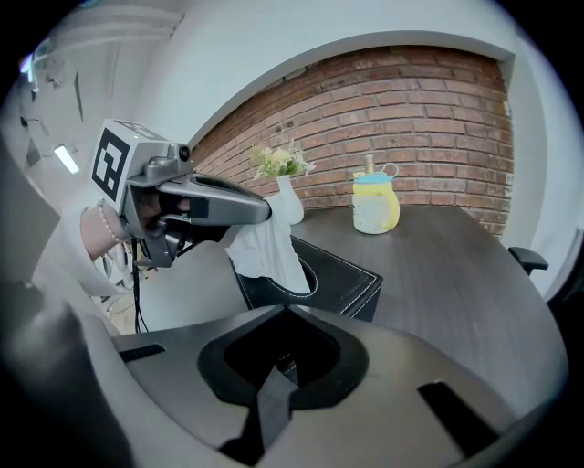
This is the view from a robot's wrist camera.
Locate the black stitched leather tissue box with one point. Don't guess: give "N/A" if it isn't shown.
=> 342,279
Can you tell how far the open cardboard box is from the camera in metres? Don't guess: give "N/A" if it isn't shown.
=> N/A
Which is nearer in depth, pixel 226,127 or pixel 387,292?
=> pixel 387,292
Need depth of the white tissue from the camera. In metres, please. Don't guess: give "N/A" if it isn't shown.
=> 0.145 metres
